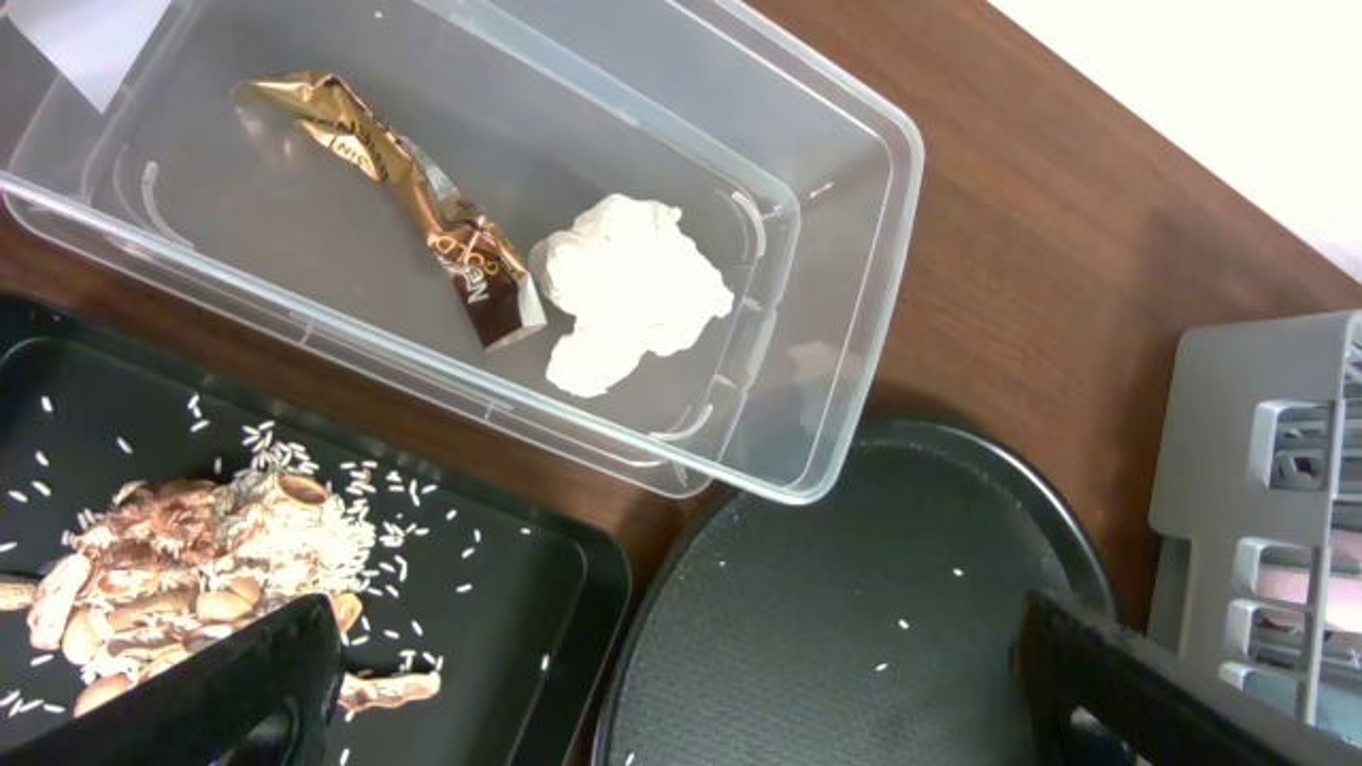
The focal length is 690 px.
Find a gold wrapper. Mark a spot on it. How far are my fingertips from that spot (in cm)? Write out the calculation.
Where the fingertips would meet: pixel (675, 628), depth ≈ 9.5 cm
Gold wrapper: pixel (471, 245), depth ≈ 30.4 cm
Forward = object depth − fingertip depth = 30.4 − 9.5 = 20.9 cm
Right of the fingertips ≈ -9.2 cm
Down from the fingertips ≈ -9.5 cm
Straight-line distance = √(forward² + right² + down²) = √(20.9² + (-9.2)² + (-9.5)²) = 24.7 cm
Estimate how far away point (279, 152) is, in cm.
30.8
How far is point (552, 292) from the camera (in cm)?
32.1
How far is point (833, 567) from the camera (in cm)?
39.4
